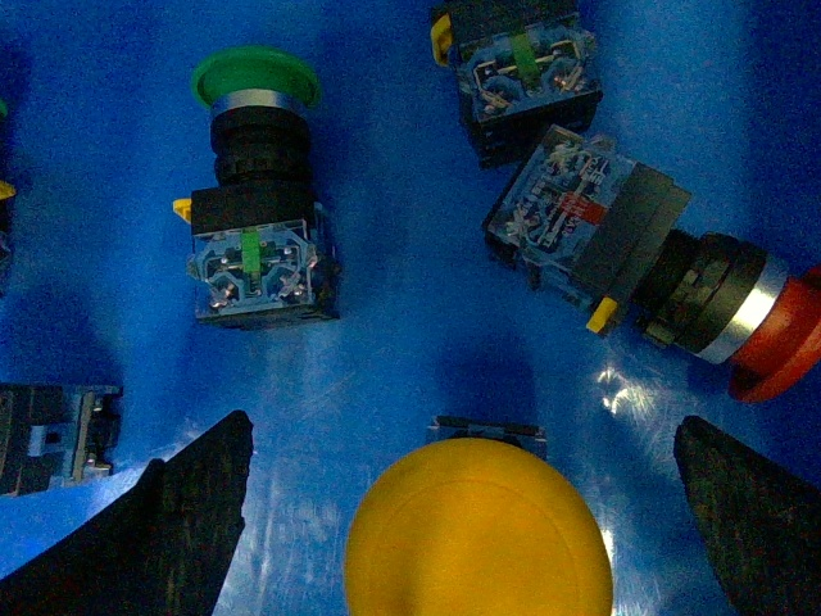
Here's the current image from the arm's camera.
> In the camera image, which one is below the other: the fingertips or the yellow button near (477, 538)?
The yellow button near (477, 538)
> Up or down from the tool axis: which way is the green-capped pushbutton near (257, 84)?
Up
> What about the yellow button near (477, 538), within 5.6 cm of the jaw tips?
Yes
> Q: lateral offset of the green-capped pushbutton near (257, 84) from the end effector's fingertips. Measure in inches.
Left 2.1 in
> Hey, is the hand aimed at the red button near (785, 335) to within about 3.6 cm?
No
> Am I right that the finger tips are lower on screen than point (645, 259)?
Yes
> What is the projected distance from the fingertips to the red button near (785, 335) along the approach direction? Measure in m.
0.015 m
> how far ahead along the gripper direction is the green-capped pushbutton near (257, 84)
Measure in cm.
8.2 cm
